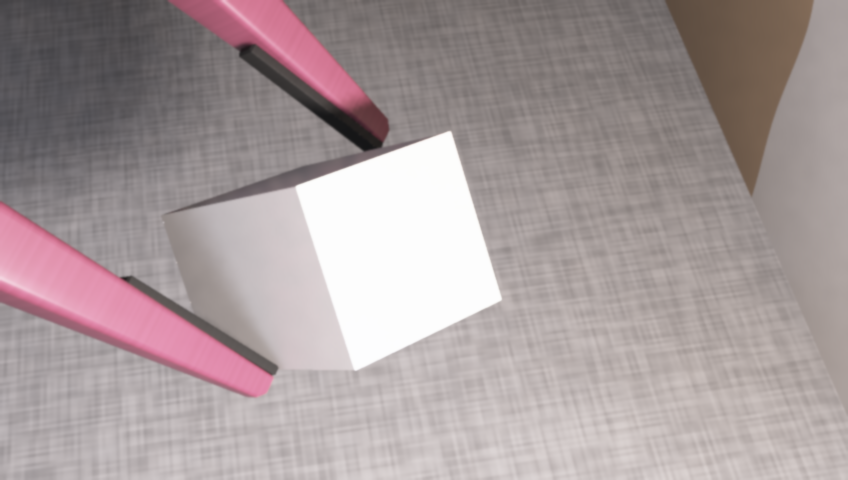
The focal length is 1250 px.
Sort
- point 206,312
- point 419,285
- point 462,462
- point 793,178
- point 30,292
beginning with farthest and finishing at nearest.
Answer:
1. point 793,178
2. point 462,462
3. point 206,312
4. point 419,285
5. point 30,292

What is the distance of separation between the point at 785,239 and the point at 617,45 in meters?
0.149

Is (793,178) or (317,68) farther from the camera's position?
(793,178)

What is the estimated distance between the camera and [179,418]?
49.9 cm

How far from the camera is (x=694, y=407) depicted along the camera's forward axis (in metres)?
0.505

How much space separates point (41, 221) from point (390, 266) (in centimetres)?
35.8

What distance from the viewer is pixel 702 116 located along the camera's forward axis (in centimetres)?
60.6

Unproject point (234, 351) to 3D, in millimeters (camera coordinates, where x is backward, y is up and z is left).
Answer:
(-251, -22, 38)

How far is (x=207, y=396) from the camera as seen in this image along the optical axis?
50.6 cm

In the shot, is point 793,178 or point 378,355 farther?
point 793,178

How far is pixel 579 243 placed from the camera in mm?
557

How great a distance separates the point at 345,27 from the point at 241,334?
1.303 feet

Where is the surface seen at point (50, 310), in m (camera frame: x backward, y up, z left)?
(-0.225, -0.013, 0.067)

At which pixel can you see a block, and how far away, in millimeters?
[338,256], 237 millimeters

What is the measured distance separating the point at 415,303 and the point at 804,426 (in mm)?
302

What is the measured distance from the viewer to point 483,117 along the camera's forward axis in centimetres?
60.4

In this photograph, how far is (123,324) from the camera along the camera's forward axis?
0.234m

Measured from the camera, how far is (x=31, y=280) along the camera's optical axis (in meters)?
0.222
